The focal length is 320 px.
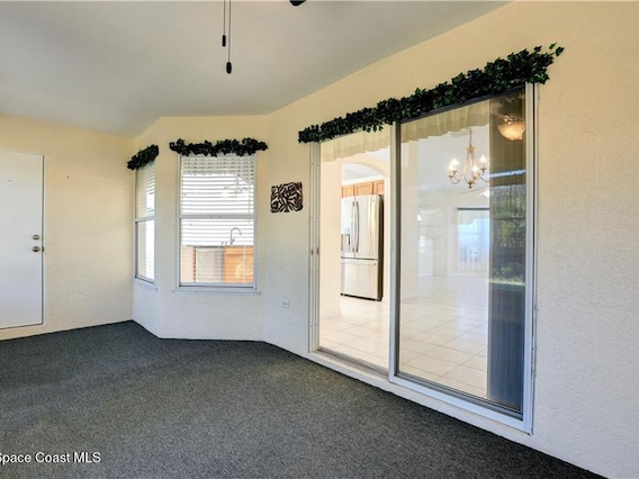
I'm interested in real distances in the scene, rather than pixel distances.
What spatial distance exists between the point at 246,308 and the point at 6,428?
2169mm

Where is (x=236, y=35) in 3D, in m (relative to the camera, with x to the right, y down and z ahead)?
(-0.59, -1.46, 2.24)

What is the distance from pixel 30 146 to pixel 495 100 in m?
4.99

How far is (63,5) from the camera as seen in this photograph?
1889 millimetres

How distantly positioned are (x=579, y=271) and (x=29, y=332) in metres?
5.46

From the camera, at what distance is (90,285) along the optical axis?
4212 mm

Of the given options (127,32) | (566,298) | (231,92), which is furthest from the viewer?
(231,92)

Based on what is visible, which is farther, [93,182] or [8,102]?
[93,182]

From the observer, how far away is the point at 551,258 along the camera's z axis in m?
1.87

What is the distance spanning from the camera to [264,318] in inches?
147

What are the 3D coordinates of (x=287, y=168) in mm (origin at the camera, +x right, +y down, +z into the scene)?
(-361, -790, 3501)

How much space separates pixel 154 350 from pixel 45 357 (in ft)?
3.39

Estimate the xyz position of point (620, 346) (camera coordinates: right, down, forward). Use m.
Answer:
(1.51, 0.54, 1.67)

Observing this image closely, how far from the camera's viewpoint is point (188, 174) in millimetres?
3855

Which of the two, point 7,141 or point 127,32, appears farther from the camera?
point 7,141

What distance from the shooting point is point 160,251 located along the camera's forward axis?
12.5 ft

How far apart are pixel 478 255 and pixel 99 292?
4678mm

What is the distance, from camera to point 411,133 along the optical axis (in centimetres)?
258

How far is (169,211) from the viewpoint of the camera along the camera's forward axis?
3789 mm

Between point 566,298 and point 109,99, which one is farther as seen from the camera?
point 109,99

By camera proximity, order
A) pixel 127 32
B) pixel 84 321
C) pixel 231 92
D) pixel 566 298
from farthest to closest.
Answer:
pixel 84 321 → pixel 231 92 → pixel 127 32 → pixel 566 298

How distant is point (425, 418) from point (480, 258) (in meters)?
1.17

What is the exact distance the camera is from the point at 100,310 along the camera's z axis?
169 inches
